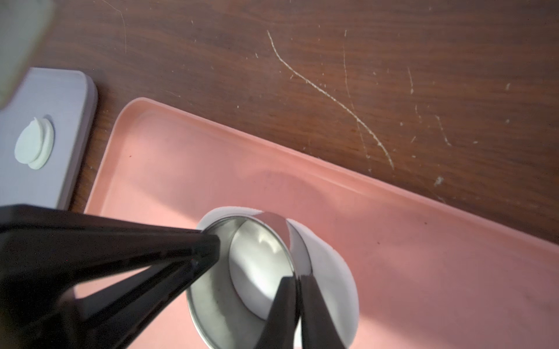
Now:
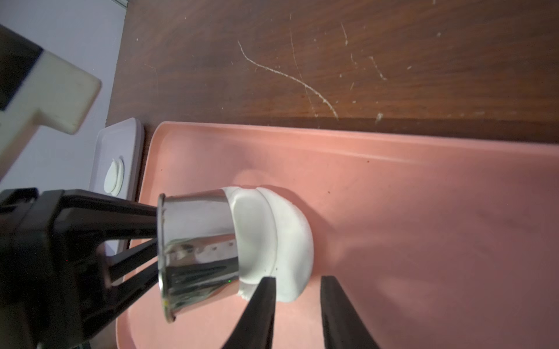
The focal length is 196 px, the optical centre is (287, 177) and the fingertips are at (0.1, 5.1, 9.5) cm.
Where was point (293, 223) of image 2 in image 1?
[333, 265]
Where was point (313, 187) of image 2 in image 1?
[359, 233]
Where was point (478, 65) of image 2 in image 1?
[536, 163]
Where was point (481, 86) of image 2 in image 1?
[536, 182]
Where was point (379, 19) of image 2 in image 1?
[449, 81]
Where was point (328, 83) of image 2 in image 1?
[386, 127]
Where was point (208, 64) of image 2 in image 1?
[217, 42]
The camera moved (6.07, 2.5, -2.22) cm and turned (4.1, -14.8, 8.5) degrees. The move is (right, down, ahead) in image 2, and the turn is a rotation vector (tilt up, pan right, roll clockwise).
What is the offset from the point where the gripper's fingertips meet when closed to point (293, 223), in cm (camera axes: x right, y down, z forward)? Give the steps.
Match in image 1: (333, 265)
Lens distortion: small
Corrected for the turn = (333, 265) rotated by (-4.1, 14.8, -8.5) degrees = (410, 281)
Shift in x = 410 − 293 = 117 px
Pixels from centre = 410 − 287 = 123 px
Depth = (focal length × move right − pixels from centre × move ahead) ÷ shift = (196 × 6.07 − 123 × (-2.22)) ÷ 117 = (1189.72 − (-273.06)) ÷ 117 = 1462.78 ÷ 117 = 12.5 cm
Right of the camera ≈ 0.4 cm
Down from the camera ≈ 2.7 cm
Offset = (right, down, depth) − fingertips = (0.4, 2.7, 12.5) − (0.1, 5.1, 9.5) = (0.3, -2.4, 3.0) cm
Between the fingers? no
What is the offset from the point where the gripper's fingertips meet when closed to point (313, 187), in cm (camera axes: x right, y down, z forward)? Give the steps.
Match in image 1: (359, 233)
Lens distortion: small
Corrected for the turn = (359, 233) rotated by (-4.1, 14.8, -8.5) degrees = (437, 241)
Shift in x = 437 − 313 = 124 px
Pixels from centre = 437 − 287 = 150 px
Depth = (focal length × move right − pixels from centre × move ahead) ÷ shift = (196 × 6.07 − 150 × (-2.22)) ÷ 124 = (1189.72 − (-333)) ÷ 124 = 1522.72 ÷ 124 = 12.3 cm
Right of the camera = (x − centre x) × depth ÷ focal length = (313 − 287) × 12.3 ÷ 196 = 1.6 cm
Down from the camera = (y − centre y) × depth ÷ focal length = (187 − 177) × 12.3 ÷ 196 = 0.6 cm
Offset = (right, down, depth) − fingertips = (1.6, 0.6, 12.3) − (0.1, 5.1, 9.5) = (1.5, -4.5, 2.8) cm
Between the fingers? no
